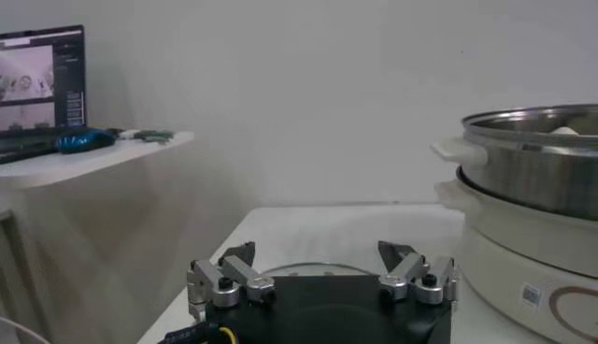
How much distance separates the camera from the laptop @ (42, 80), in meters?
The depth is 0.698 m.
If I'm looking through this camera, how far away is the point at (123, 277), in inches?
Maybe 36.8 in.
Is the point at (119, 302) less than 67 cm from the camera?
nope
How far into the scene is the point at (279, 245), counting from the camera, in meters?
It's 0.580 m away.
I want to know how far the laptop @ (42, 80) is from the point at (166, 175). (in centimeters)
Close to 34.1 cm.
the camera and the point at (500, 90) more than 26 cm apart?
yep
